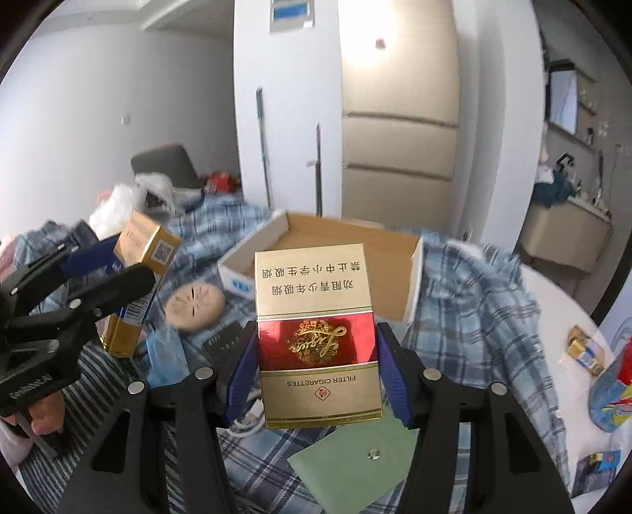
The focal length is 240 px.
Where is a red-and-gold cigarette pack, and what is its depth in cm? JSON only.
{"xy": [315, 311], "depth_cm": 11.1}
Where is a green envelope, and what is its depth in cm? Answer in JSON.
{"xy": [336, 470], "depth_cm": 13.5}
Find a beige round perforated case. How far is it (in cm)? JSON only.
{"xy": [196, 306], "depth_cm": 27.6}
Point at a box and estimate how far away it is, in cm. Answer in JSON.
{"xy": [394, 256], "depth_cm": 38.3}
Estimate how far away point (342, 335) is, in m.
0.108
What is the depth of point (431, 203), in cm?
103.0
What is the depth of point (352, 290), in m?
0.114
